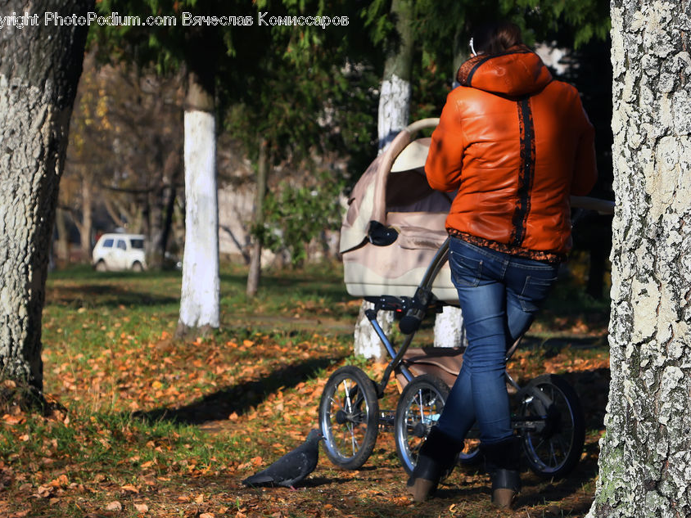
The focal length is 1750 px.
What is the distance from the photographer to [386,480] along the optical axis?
965cm

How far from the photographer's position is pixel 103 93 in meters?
59.3

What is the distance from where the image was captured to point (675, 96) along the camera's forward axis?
17.3 ft

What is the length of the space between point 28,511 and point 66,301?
1005 inches

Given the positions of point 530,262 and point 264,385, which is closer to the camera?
point 530,262

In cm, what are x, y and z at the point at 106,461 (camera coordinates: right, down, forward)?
(-138, 117, 1009)

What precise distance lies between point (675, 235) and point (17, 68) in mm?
6541

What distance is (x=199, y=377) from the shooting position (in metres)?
17.4

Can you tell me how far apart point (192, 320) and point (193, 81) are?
278 cm

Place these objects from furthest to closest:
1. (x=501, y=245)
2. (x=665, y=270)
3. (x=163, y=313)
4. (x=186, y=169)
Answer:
(x=163, y=313) → (x=186, y=169) → (x=501, y=245) → (x=665, y=270)

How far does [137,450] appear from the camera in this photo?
10.7m

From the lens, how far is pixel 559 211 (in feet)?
25.3

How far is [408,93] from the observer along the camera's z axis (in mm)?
17581

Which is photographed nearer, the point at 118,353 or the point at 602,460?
the point at 602,460

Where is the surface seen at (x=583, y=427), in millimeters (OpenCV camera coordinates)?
(1206, 855, 8857)

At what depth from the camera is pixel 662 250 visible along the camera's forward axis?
17.4ft

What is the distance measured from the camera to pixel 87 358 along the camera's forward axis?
20.0 metres

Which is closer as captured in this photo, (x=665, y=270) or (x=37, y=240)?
(x=665, y=270)

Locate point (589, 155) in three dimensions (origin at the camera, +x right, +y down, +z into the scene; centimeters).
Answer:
(111, -47, 793)

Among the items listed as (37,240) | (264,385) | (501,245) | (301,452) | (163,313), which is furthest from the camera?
(163,313)

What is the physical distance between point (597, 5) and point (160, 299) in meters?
22.6

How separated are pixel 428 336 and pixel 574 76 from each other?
1578 centimetres

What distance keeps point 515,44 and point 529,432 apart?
2277mm
